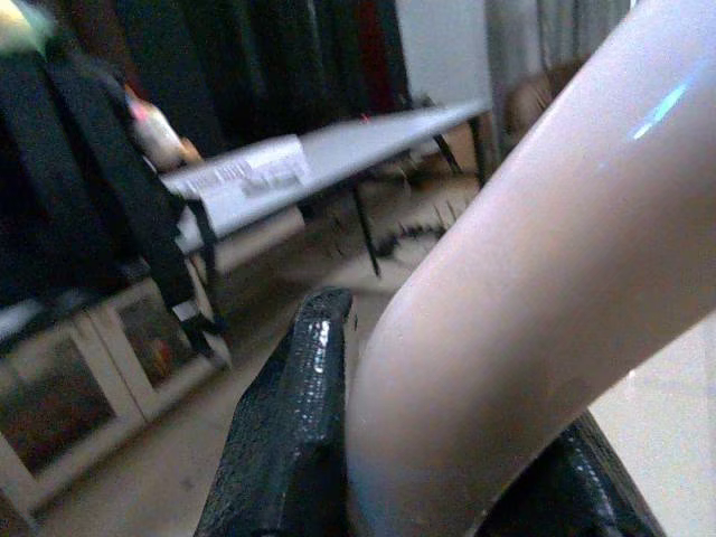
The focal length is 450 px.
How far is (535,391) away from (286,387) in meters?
0.03

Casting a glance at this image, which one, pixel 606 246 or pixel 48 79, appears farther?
pixel 48 79

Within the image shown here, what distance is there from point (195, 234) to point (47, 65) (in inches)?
11.11

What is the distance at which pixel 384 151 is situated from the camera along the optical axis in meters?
1.03

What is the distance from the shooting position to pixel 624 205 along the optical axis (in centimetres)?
5.3

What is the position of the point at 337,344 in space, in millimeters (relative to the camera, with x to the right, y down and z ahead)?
(-3, 12, 70)

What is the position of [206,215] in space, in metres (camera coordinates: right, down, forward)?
(-0.230, -0.075, 0.693)

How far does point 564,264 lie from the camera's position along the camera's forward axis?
2.20 inches

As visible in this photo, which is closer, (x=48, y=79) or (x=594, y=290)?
(x=594, y=290)

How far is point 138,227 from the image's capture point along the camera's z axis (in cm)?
52.3

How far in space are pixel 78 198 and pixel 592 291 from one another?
1.791 feet

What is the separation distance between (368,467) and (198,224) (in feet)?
2.16

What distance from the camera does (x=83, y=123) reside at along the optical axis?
0.48 metres

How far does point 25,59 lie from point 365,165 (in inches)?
23.40

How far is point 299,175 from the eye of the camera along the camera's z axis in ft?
3.28

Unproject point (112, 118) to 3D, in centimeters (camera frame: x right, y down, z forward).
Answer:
(-27.2, -16.2, 50.3)

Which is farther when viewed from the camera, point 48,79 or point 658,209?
point 48,79

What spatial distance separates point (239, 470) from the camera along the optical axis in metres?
0.06

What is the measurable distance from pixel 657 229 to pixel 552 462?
33mm

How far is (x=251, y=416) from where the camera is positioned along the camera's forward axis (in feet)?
0.20

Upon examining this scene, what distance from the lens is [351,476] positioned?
61mm
